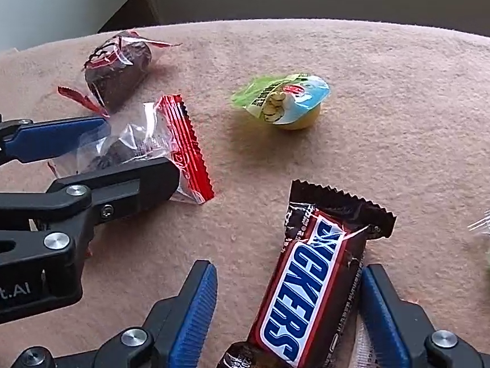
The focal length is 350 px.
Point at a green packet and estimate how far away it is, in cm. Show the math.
Position in the image: (289, 100)
Edges: (234, 106), (325, 98)
Size in the image = √((325 - 234)² + (106 - 98)²) = 91 px
Real size ≈ 4.2 cm
Distance = focal length · real size / size in the image = 350 · 4.2 / 91 = 16.2 cm
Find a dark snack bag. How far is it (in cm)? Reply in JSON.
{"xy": [299, 321], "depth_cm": 10.3}
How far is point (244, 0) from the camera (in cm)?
66.8
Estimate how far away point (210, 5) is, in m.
0.697
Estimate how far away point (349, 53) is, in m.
0.192
